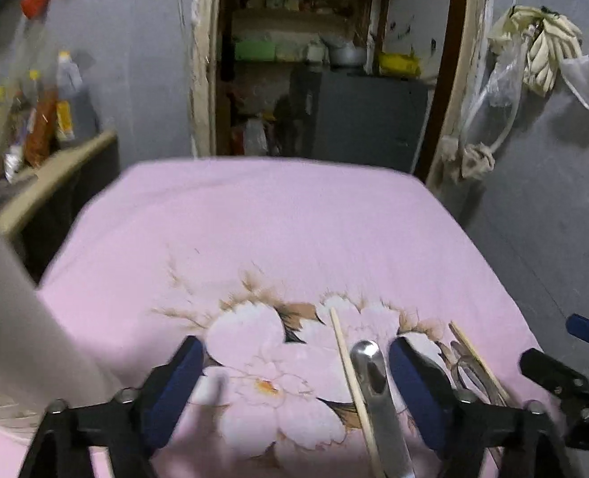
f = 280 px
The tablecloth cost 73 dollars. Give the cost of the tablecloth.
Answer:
73 dollars
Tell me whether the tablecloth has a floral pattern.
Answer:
Yes, the tablecloth has flowers on it.
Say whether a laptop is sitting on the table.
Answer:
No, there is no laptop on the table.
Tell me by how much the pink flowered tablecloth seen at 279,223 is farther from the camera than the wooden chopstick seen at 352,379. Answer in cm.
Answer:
The pink flowered tablecloth seen at 279,223 is 11.8cm farther back.
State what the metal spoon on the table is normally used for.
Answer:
Eating or stirring food
